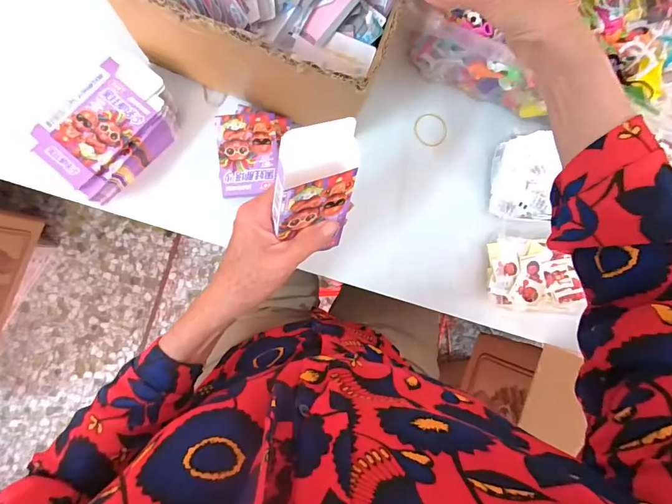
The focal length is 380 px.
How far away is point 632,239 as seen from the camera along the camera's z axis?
0.271 metres

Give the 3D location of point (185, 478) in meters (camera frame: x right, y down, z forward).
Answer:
(-0.089, 0.134, 0.227)

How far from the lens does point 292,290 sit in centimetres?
60.3

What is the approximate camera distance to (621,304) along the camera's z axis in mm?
287

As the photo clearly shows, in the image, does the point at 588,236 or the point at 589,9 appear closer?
the point at 588,236

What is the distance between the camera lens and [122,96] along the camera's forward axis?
402mm

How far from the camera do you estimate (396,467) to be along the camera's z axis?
25.3 centimetres

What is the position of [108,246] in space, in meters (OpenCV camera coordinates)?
(-0.625, -0.015, 1.055)

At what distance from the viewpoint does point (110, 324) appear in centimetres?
103.9

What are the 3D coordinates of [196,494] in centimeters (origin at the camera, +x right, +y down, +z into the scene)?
(-8.1, 14.1, 22.3)

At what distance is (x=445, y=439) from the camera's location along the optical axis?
0.843ft

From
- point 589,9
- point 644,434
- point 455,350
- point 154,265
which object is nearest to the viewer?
point 644,434

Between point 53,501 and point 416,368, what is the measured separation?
413mm

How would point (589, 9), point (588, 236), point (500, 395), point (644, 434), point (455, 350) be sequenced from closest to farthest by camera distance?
point (644, 434), point (588, 236), point (589, 9), point (500, 395), point (455, 350)

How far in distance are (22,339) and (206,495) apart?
1.079 meters

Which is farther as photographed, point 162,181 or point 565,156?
point 162,181

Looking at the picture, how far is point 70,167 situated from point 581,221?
0.471 meters

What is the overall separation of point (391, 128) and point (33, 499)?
1.608 ft

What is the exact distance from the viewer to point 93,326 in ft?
3.390

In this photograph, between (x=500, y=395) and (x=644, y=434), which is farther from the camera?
(x=500, y=395)

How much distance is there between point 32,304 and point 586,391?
1.220 metres

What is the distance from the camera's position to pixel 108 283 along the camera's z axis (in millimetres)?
1049

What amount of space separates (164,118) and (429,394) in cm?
38.8
